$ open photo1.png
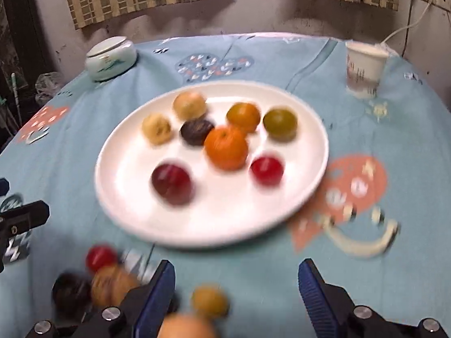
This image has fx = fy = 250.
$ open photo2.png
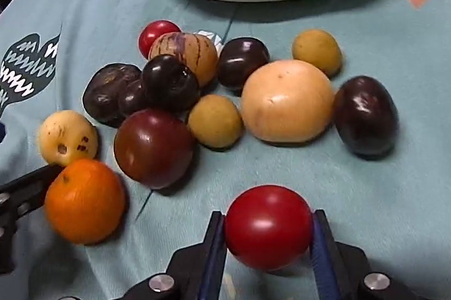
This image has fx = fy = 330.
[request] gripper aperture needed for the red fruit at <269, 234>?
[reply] 31 millimeters
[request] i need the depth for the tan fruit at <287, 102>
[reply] 145 millimeters
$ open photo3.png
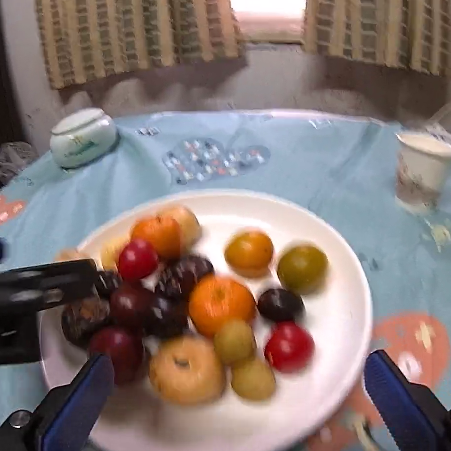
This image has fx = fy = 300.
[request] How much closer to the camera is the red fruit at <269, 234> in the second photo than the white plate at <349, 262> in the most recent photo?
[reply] 124 millimeters
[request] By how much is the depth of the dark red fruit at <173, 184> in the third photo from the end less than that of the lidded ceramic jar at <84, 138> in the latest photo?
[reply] 244 millimeters
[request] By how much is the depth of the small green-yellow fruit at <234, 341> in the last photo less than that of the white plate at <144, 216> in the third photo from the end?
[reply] 58 millimeters
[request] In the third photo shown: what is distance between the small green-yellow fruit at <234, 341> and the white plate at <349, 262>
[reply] 115 millimeters
